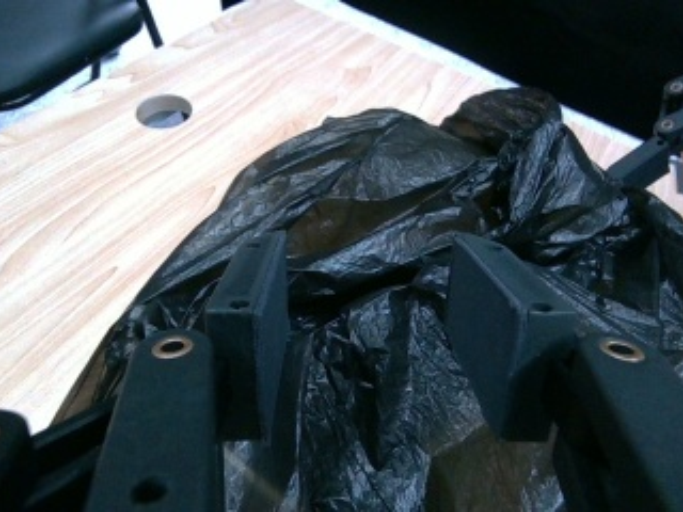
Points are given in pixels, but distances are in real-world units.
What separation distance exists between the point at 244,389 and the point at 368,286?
7.7cm

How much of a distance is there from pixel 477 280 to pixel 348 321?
53mm

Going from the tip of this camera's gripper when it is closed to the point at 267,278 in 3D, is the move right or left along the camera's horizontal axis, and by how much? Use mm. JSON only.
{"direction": "left", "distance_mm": 20}

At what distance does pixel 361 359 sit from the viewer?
0.434 feet

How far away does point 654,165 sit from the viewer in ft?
0.743

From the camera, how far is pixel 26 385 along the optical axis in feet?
0.858

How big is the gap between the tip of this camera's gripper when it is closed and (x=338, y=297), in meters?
0.034

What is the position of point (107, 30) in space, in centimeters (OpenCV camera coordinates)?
(-41.5, -40.0, 80.4)

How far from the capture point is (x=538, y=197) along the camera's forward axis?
167 mm

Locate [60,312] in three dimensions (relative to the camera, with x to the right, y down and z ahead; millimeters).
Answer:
(-180, 36, 290)

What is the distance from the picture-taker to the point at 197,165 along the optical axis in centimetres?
38.0

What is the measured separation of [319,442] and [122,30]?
0.929 metres

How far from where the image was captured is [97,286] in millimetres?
304

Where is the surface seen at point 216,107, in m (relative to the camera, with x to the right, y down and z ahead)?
(-0.116, -0.138, 0.427)

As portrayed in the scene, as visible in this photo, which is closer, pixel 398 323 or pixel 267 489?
pixel 267 489

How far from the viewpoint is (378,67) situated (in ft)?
1.610

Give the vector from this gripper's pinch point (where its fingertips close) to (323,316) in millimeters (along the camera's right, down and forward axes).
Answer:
(-12, 11, 30)

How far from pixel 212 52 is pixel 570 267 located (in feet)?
1.449

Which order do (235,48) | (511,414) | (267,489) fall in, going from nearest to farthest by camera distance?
1. (511,414)
2. (267,489)
3. (235,48)

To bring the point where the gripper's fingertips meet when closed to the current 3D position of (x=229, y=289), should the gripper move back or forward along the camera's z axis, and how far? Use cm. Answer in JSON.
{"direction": "back", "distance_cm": 3.3}

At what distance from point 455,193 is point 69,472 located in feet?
0.475

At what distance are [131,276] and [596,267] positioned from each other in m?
0.275

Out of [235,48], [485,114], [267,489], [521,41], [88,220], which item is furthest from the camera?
[521,41]

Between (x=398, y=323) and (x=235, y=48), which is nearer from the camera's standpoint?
(x=398, y=323)

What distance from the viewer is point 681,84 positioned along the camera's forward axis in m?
0.231

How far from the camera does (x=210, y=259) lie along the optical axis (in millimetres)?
149

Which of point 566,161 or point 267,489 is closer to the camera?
point 267,489
